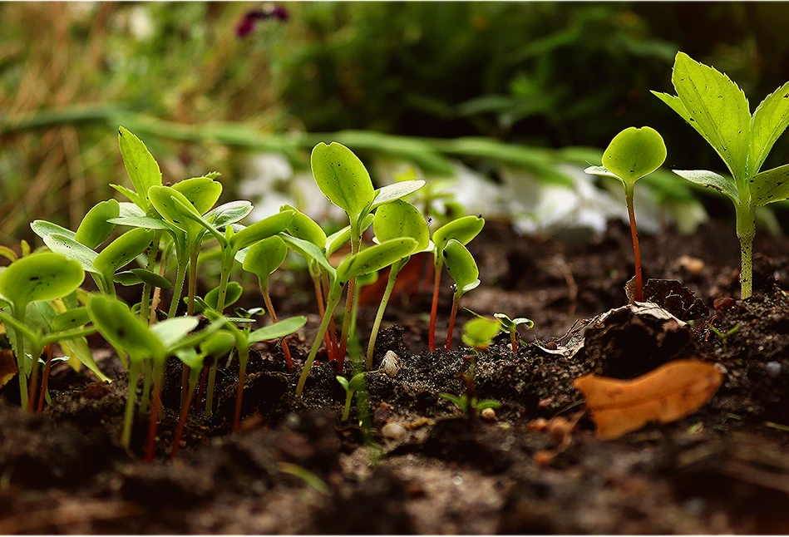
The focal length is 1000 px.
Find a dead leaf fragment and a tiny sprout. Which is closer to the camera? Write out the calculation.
Dead leaf fragment: at (648, 396), depth ≈ 21.1 cm
Tiny sprout: at (628, 170), depth ≈ 24.0 cm
Comparison: 21.1 < 24.0
Closer to the camera: dead leaf fragment
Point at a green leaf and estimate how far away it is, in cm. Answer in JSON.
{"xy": [716, 110], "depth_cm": 23.8}
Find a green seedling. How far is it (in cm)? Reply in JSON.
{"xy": [352, 200], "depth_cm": 24.1}
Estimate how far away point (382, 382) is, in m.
0.250
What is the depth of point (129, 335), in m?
0.197
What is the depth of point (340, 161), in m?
0.236
